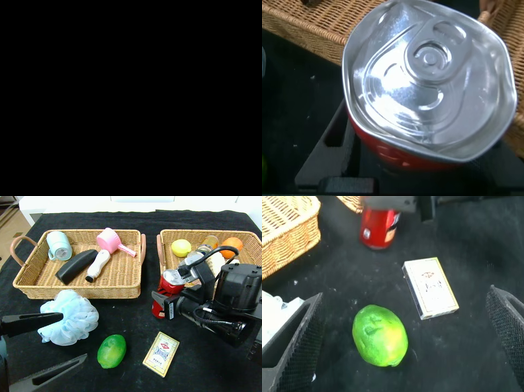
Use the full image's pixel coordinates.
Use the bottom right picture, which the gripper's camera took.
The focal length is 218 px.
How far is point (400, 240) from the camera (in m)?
0.392
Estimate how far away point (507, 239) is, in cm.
46.0
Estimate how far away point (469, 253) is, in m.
0.419
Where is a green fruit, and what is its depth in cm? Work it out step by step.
Location: (379, 335)
Edge pixels: (380, 306), (380, 366)
Size in the image = 366 − 306 = 60 px
Physical size ≈ 7.3 cm
Depth = focal length × physical size / size in the image = 218 × 7.3 / 60 = 26.5 cm
